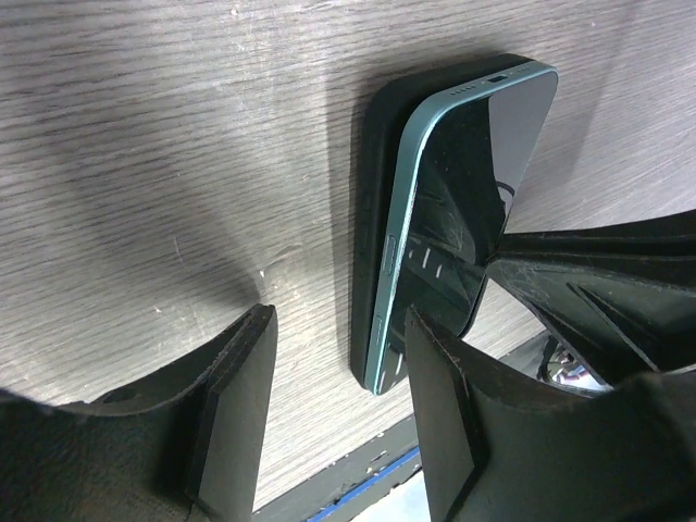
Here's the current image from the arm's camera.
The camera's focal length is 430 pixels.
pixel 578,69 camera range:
17.7 centimeters
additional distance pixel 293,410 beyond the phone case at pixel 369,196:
6.8 centimeters
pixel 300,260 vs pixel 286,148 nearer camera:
pixel 286,148
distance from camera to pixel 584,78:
18.2 centimeters
